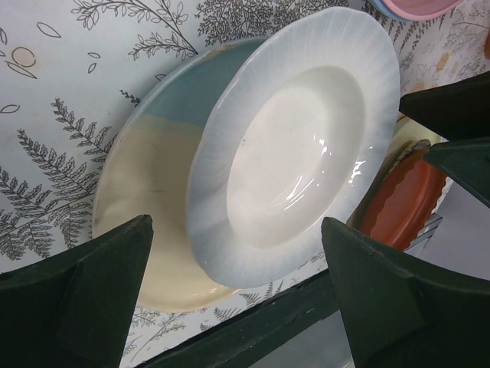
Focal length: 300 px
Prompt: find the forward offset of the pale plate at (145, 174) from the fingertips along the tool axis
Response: ~3.1 centimetres

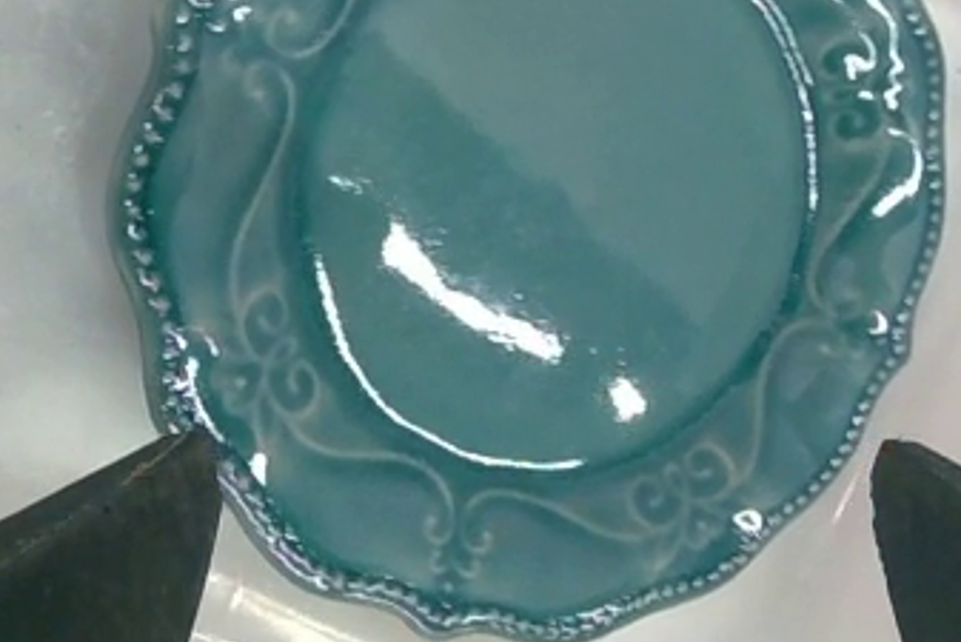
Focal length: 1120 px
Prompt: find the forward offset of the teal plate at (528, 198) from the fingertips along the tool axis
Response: ~10.6 centimetres

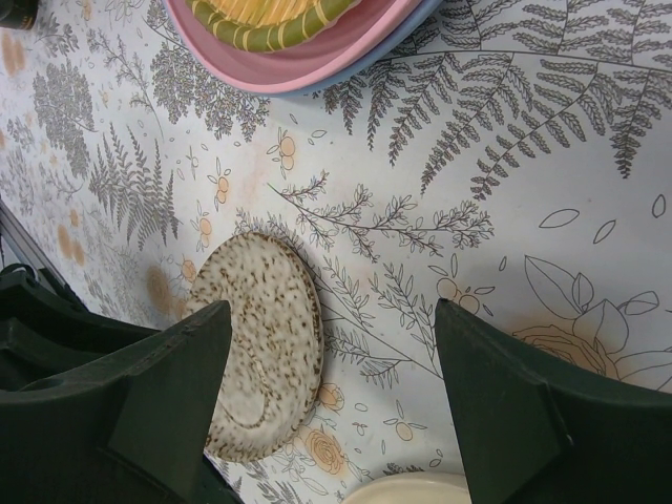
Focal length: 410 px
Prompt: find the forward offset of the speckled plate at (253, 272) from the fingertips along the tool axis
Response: ~6.3 centimetres

